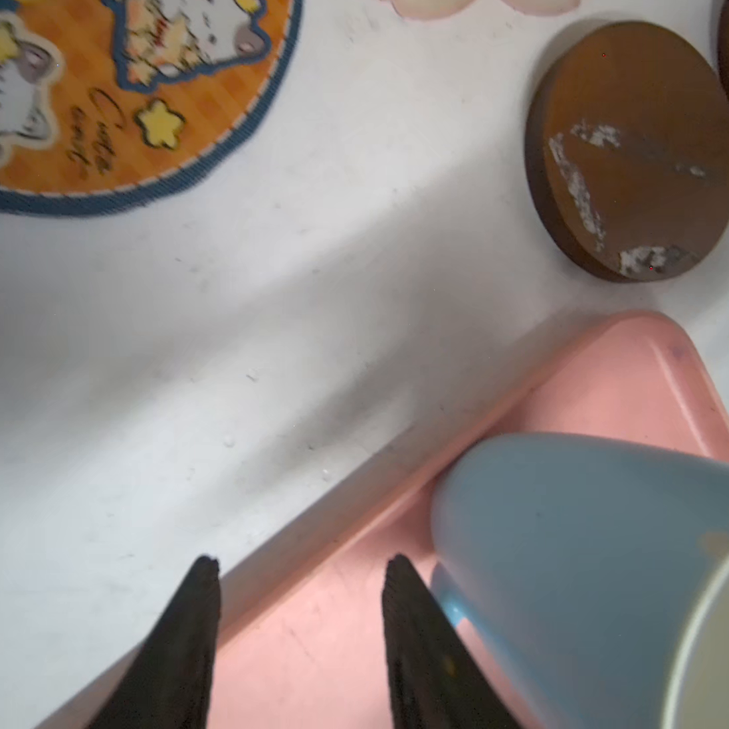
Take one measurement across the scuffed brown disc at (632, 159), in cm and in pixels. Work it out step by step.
Real size ≈ 10.8 cm
Opposite edges: (620, 22), (643, 281)
Size in the image = √((643 − 620)² + (281 − 22)²) = 260 px
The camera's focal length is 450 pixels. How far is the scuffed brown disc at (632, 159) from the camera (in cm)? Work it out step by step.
Depth = focal length × real size ÷ size in the image = 450 × 10.8 ÷ 260 = 18.7 cm
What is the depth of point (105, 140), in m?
0.16
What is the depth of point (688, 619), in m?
0.08
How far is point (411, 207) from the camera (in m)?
0.18
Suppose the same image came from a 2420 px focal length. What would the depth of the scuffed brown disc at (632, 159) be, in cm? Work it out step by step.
Depth = focal length × real size ÷ size in the image = 2420 × 10.8 ÷ 260 = 100.5 cm
